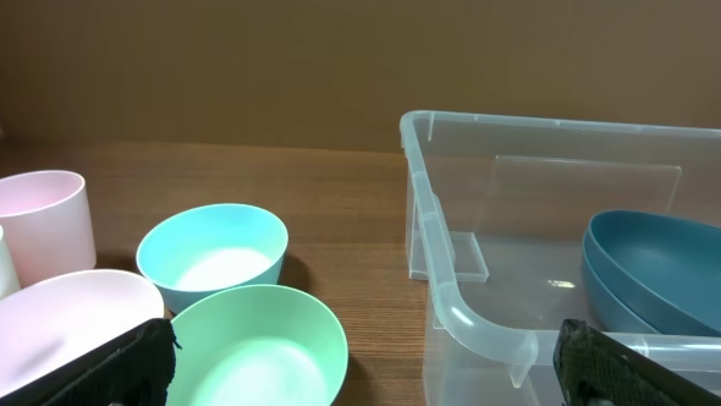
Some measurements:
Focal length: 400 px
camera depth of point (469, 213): 41.3 cm
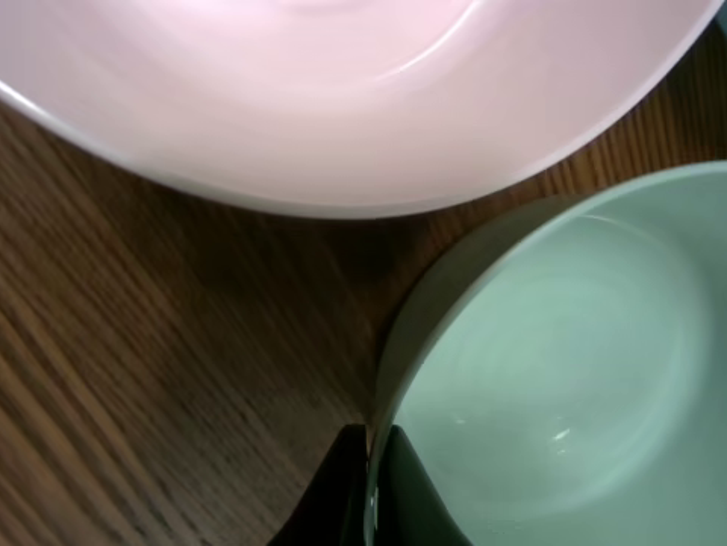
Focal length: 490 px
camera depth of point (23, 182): 9.4 cm
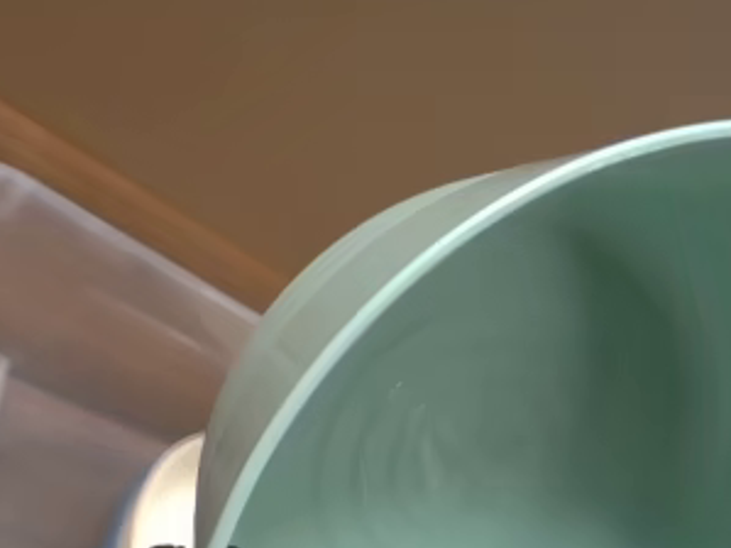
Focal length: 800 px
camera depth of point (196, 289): 43.3 cm
